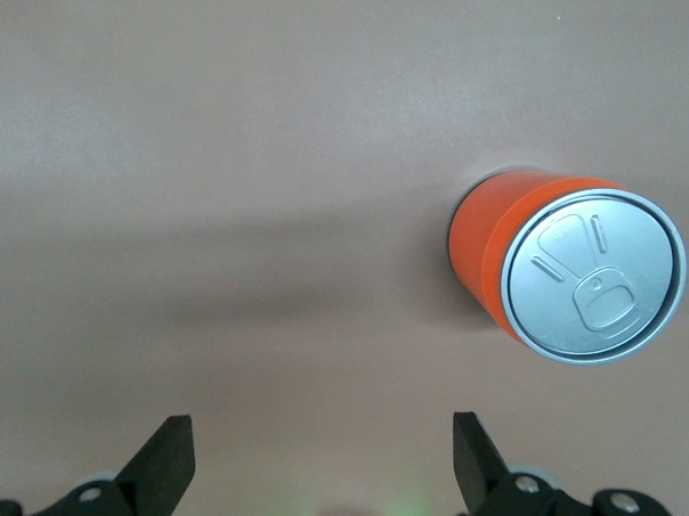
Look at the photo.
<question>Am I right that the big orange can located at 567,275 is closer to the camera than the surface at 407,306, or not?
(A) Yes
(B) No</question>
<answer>A</answer>
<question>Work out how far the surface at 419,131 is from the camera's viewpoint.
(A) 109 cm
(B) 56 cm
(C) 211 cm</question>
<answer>B</answer>
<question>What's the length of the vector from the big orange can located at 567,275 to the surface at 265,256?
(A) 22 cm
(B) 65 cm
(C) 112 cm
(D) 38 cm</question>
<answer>D</answer>
